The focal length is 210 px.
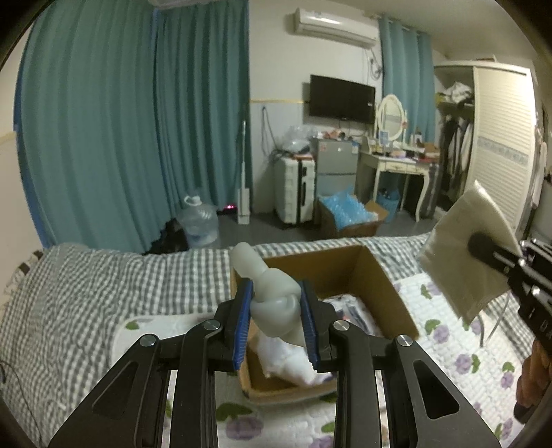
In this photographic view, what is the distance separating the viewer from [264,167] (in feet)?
6.711

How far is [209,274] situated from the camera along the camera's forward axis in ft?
1.418

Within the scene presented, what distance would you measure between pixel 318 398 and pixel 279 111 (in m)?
2.088

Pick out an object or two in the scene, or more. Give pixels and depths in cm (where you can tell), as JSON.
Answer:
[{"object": "flowered quilt", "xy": [459, 348]}, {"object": "open cardboard box", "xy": [386, 286], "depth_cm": 27.2}, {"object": "beige fabric face mask", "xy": [465, 254]}, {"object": "bed", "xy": [103, 275], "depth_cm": 40.6}]

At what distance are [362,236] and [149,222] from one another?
5.760 ft

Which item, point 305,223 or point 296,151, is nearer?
point 296,151

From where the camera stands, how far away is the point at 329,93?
1683 mm

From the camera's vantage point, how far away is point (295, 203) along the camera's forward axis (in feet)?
5.965

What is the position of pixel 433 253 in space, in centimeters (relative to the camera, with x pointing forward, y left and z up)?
(11.6, -11.0, -1.5)

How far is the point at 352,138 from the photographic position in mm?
1907

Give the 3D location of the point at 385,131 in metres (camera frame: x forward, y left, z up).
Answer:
(1.877, -1.203, 1.080)

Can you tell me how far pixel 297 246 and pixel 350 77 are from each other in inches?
82.86

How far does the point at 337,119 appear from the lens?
186.5cm

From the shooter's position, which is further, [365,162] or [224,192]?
[224,192]

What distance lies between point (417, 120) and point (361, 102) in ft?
2.834

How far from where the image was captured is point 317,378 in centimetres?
20.6

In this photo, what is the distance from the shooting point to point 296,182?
67.87 inches
